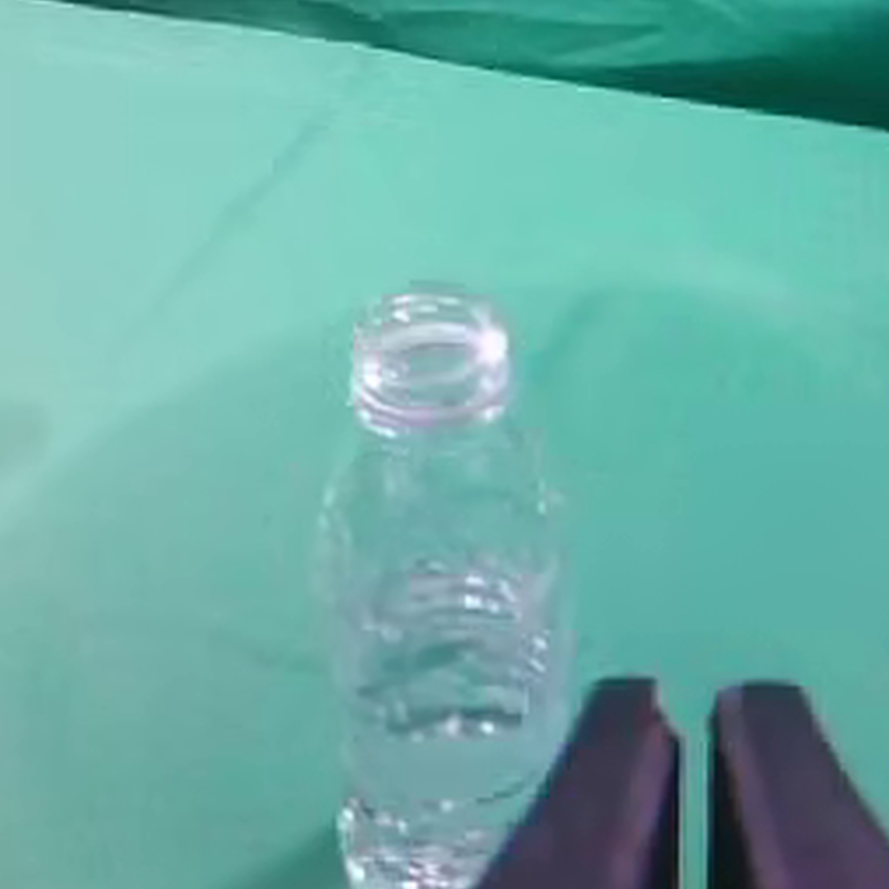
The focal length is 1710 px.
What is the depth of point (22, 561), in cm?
52.8
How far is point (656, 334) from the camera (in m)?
0.62
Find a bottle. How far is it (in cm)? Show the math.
Location: (453, 645)
Opposite edges: (334, 612), (557, 595)
Apparent span = √((557 − 334)² + (612 − 595)²) = 224 px
Actual span ≈ 4.9 cm
Depth = focal length × actual span / apparent span = 1710 × 4.9 / 224 = 37.4 cm
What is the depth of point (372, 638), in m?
0.38
